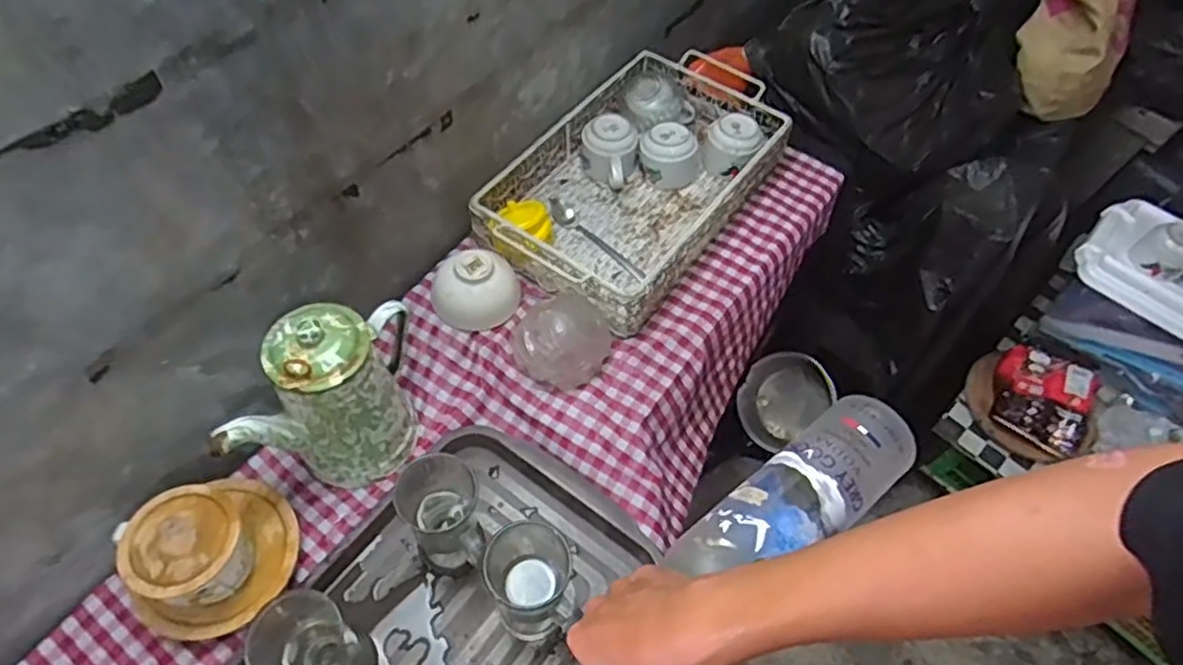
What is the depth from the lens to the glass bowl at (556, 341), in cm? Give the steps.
Opposite edges: (593, 305), (533, 380)
Real size across the view: about 11.4 cm
Apparent size = sqrt((593 - 533)^2 + (380 - 305)^2) = 96 px
Focal length: about 690 px
Distance = focal length * real size / apparent size = 690 * 11.4 / 96 = 81.9 cm
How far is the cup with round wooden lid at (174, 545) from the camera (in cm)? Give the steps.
Opposite edges: (116, 548), (253, 548)
Real size across the view: about 13.1 cm
Apparent size = 253 - 116 = 137 px
Distance = focal length * real size / apparent size = 690 * 13.1 / 137 = 66.0 cm
